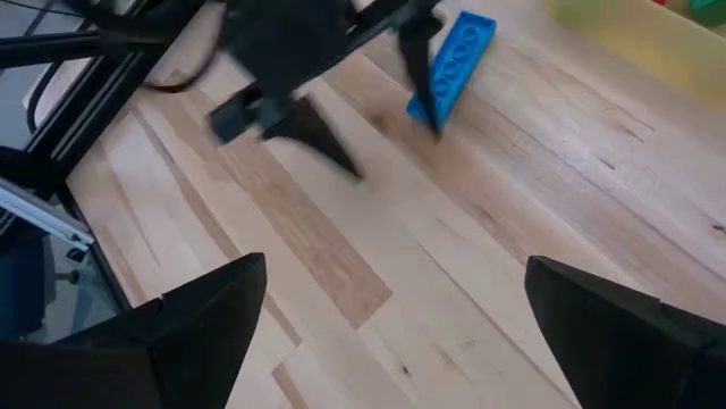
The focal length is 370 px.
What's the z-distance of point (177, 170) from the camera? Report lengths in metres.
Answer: 0.41 metres.
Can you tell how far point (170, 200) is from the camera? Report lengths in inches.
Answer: 16 inches.
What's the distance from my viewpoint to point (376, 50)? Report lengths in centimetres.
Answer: 35 centimetres.
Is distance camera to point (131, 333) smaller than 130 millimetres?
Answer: Yes.
